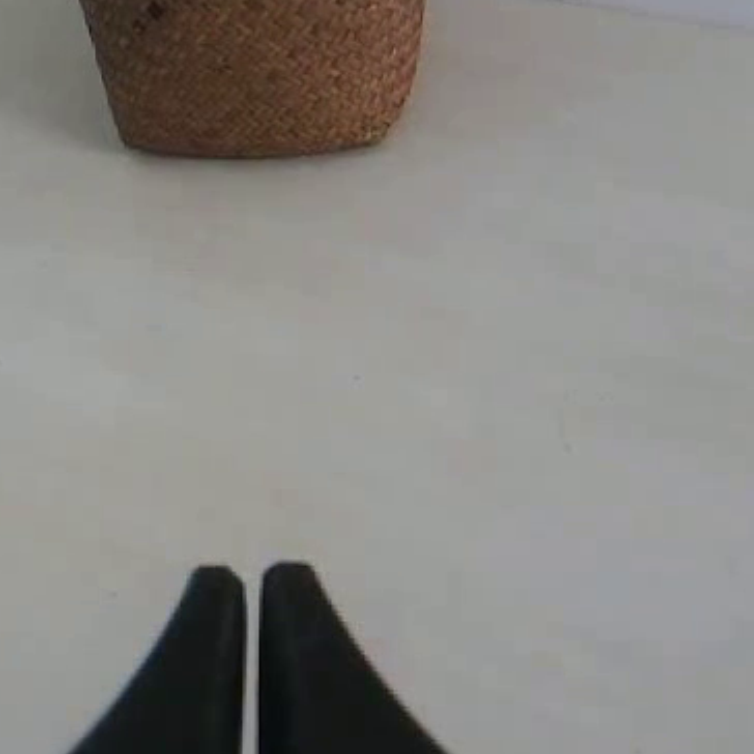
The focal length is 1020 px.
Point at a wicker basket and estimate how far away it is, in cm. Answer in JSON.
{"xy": [257, 32], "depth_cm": 52.5}
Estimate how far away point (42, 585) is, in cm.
42.4
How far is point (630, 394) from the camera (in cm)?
46.3
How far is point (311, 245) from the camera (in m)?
0.550
